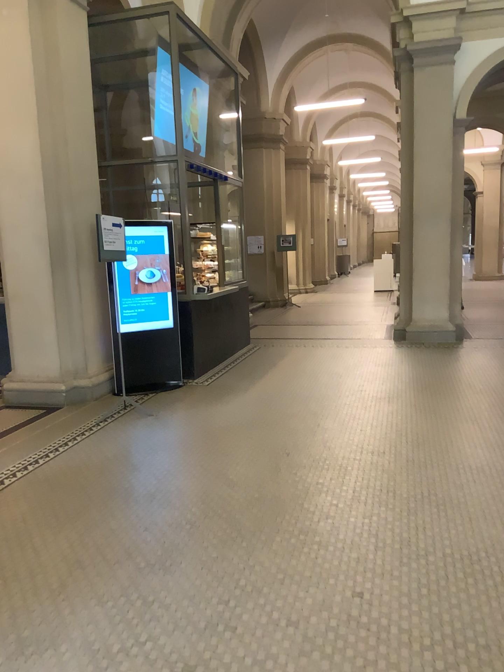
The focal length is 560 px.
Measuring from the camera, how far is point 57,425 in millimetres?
4863

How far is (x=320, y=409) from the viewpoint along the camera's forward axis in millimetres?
4984

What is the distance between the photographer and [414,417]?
15.2 ft

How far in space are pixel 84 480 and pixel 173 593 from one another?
1458 mm

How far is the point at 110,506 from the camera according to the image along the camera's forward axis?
3.27 meters

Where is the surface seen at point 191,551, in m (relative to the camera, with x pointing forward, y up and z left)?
(2.77, -1.08, 0.30)

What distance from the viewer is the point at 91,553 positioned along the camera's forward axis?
109 inches

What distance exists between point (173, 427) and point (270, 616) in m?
2.55

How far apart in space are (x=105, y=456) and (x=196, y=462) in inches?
27.7

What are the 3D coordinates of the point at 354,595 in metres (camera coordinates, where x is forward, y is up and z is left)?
(2.37, -1.11, -0.43)

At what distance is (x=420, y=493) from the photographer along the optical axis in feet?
10.8

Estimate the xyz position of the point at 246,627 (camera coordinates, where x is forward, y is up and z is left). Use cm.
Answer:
(220, -116, 2)

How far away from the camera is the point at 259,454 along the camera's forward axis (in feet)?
13.2

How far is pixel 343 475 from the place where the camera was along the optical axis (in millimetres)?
3617

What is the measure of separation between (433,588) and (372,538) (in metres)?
0.46

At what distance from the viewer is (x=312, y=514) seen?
311 centimetres

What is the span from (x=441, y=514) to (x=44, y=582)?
2042 mm
